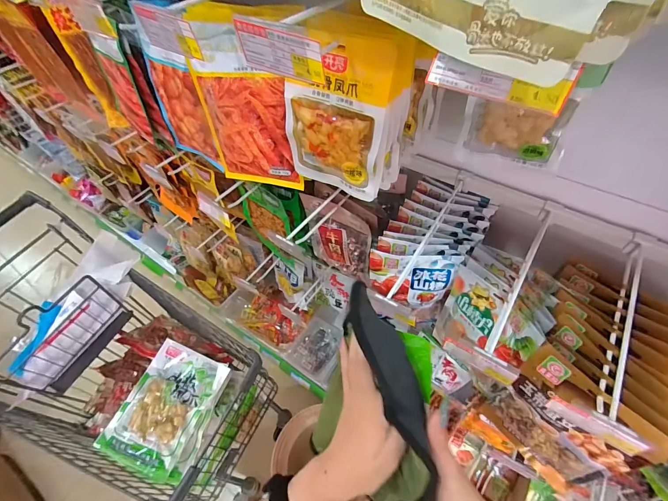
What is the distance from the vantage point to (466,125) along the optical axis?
0.475m

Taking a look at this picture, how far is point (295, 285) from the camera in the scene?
106.5 cm

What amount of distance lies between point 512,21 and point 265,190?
59.6 centimetres

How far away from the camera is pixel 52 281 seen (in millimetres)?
840

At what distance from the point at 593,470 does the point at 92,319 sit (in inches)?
39.81

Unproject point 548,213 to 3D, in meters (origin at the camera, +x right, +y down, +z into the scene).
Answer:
(0.374, -0.064, 0.574)

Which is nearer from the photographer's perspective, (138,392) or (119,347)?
(138,392)

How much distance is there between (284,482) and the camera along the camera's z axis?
0.317 metres

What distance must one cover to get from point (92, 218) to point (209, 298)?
1280mm

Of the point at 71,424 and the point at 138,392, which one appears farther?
the point at 71,424

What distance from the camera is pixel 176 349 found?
82.9 centimetres

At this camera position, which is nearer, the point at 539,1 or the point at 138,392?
the point at 539,1

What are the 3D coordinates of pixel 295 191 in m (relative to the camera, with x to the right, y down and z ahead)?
(-0.084, -0.128, 0.716)

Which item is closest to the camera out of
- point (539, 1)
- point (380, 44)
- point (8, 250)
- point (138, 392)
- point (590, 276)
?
point (539, 1)

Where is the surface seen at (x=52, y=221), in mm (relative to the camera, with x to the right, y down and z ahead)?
(-729, -75, 851)

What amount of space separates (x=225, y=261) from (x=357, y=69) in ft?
2.852

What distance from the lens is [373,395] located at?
0.303 meters

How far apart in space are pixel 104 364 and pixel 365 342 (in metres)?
0.874

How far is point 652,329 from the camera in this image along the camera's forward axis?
0.483 metres

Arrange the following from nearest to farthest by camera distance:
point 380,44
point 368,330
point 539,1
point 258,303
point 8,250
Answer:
point 539,1, point 368,330, point 380,44, point 8,250, point 258,303

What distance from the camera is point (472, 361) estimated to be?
44.3 centimetres

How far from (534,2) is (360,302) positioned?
0.237 m

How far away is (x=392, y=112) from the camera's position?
38.3cm
